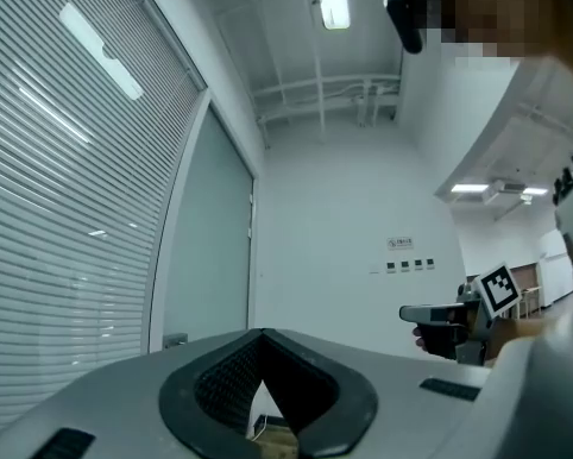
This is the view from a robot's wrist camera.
(1) Which one is closer to the lens, the surface at (193,118) or the surface at (347,217), in this image?
Options: the surface at (347,217) | the surface at (193,118)
Solution: the surface at (193,118)
(2) Depth of the surface at (251,115) minus depth of the surface at (187,233)?
Options: 100.2cm | 199.5cm
Solution: 100.2cm
(3) Of the two, the surface at (231,131) and the surface at (269,278), which one is farther back?
Options: the surface at (231,131) | the surface at (269,278)
Solution: the surface at (269,278)
(4) How far is it from the surface at (347,217) over to the surface at (231,131)?
Options: 86.7cm | 241.0cm | 171.5cm | 121.9cm
Solution: 121.9cm
(5) From this vantage point, how far off is the surface at (107,212)?
Options: 32.8cm | 9.7cm | 5.2cm | 17.8cm
Solution: 32.8cm
